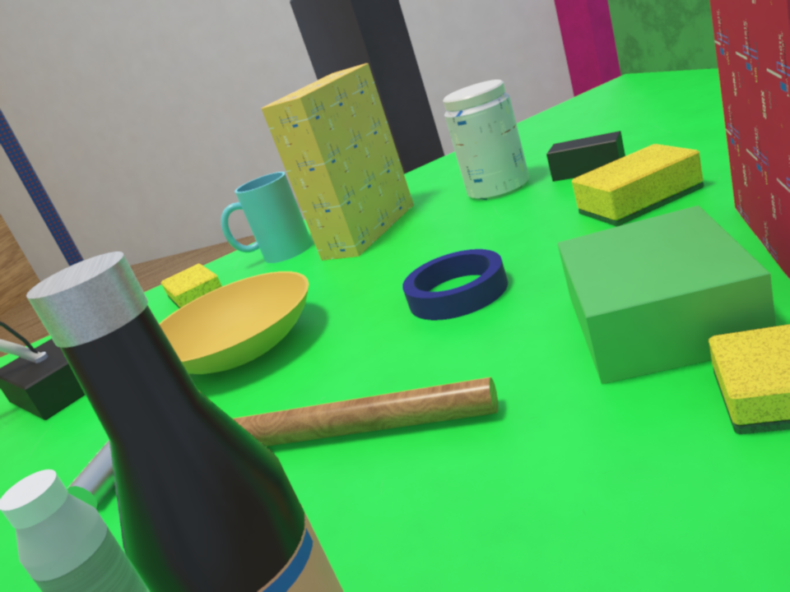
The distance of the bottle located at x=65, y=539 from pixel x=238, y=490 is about 188 millimetres.
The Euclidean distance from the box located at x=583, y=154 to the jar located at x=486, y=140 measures 121 millimetres.
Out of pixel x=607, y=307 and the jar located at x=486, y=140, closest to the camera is pixel x=607, y=307.
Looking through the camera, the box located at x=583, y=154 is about 832 millimetres away.
